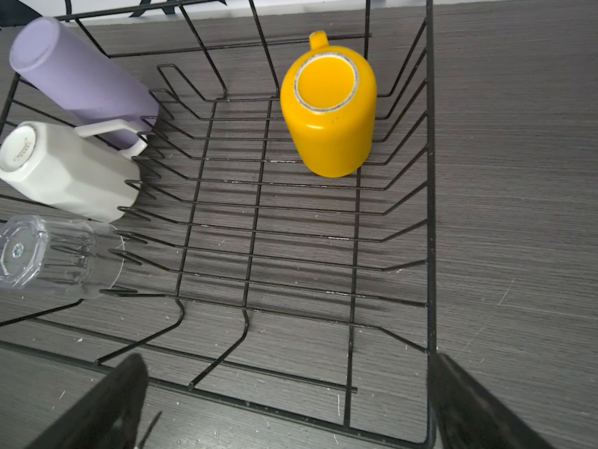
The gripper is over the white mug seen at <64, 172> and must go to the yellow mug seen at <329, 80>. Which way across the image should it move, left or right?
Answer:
right
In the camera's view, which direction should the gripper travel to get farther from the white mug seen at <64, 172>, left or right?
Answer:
right
